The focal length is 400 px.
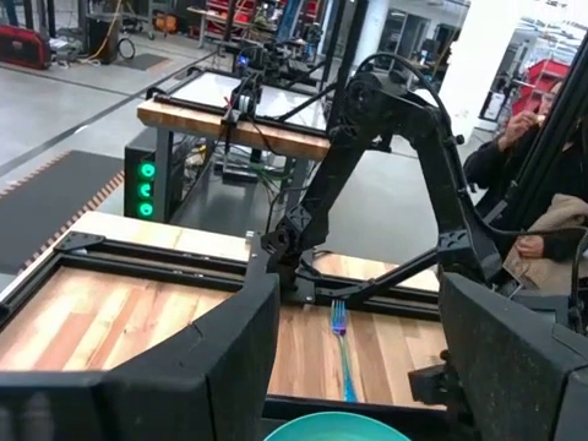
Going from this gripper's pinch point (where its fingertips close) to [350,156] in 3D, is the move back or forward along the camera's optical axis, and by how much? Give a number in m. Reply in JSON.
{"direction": "forward", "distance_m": 0.450}

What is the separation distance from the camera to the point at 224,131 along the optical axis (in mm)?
1662

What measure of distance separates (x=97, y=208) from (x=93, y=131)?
1.39 meters

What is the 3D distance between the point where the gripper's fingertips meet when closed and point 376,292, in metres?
0.64

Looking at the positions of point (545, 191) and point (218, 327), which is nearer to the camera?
point (218, 327)

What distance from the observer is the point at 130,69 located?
545.2 centimetres

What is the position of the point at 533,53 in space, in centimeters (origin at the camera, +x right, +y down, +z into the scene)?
(296.1, -207.1, 464.2)

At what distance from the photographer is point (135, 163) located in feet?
7.29

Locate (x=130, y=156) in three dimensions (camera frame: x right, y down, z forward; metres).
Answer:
(-0.873, -0.346, 2.216)

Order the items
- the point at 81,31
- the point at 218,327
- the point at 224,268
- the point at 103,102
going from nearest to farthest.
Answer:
1. the point at 218,327
2. the point at 224,268
3. the point at 103,102
4. the point at 81,31

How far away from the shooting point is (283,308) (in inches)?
27.99

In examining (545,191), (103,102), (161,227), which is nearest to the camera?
(545,191)

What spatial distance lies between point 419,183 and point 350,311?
3.57m

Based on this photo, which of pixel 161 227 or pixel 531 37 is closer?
pixel 161 227

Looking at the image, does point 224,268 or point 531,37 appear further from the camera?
point 531,37

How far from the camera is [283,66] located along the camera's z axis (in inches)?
105.19

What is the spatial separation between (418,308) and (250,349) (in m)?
0.74

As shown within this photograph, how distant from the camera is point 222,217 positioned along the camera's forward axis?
8.083 feet

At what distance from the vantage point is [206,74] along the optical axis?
2.46 m

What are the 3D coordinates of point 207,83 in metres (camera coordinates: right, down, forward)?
(-0.464, -0.743, 2.208)

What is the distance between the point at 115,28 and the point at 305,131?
465.4cm

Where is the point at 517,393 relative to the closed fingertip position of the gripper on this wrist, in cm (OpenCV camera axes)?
(2.1, 1.1, -4.0)

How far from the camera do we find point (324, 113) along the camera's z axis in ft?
6.57

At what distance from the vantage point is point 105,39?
520.5 cm

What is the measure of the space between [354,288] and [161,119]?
48.93 inches

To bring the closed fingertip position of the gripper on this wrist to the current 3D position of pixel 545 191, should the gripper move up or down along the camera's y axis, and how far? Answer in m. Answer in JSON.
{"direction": "up", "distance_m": 0.068}

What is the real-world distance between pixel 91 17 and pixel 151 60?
79.9cm
